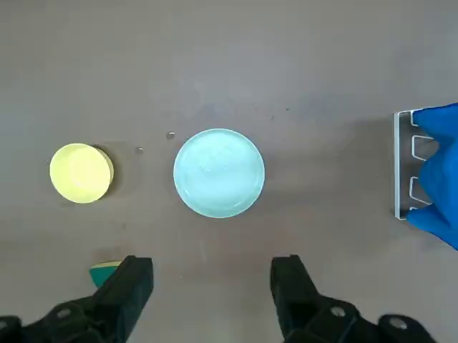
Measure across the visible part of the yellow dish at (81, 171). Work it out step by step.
Actual size ≈ 11.5 cm
Edges: (67, 199), (93, 147)
Apparent size = √((93 - 67)² + (199 - 147)²) = 58 px
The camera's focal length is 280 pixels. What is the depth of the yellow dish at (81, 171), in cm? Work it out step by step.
Depth = focal length · actual size / apparent size = 280 · 11.5 / 58 = 55.5 cm
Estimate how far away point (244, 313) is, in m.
0.639
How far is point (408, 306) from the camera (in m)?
0.633
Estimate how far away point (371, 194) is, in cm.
58.4
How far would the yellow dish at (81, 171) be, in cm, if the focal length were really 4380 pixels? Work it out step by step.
Depth = focal length · actual size / apparent size = 4380 · 11.5 / 58 = 868.4 cm
